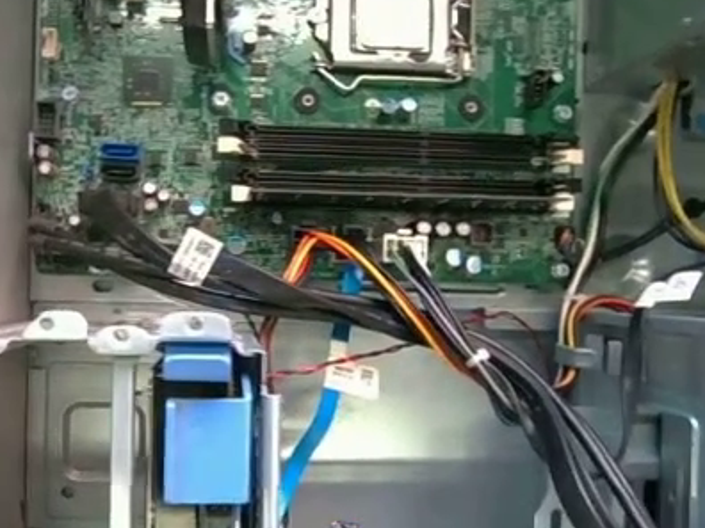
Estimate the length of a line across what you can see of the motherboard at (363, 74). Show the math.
True size ≈ 24.4 cm
Endpoints: (38, 74), (577, 74)
Apparent size = 577 - 38 = 539 px
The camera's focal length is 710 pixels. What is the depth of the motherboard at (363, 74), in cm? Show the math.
Depth = focal length * true size / apparent size = 710 * 24.4 / 539 = 32.1 cm
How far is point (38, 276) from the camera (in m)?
0.314
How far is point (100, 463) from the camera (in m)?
0.324
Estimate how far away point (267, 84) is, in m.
0.313
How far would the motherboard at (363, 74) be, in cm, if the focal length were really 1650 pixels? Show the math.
Depth = focal length * true size / apparent size = 1650 * 24.4 / 539 = 74.7 cm
